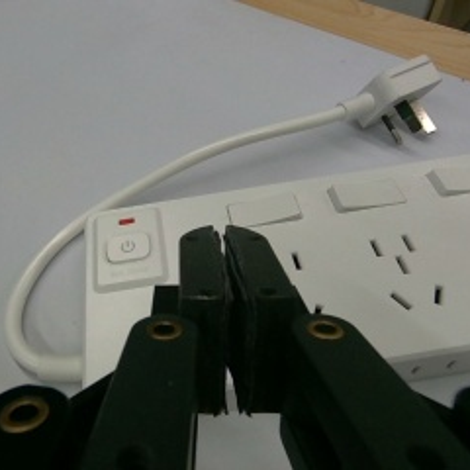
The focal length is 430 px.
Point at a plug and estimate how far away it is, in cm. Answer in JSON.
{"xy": [396, 89], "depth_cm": 21.1}
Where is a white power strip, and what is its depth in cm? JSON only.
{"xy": [439, 249], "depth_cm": 16.1}
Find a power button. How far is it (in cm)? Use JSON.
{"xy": [128, 247], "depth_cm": 17.2}
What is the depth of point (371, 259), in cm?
16.2
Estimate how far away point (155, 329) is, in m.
0.071
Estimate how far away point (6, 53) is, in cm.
33.4
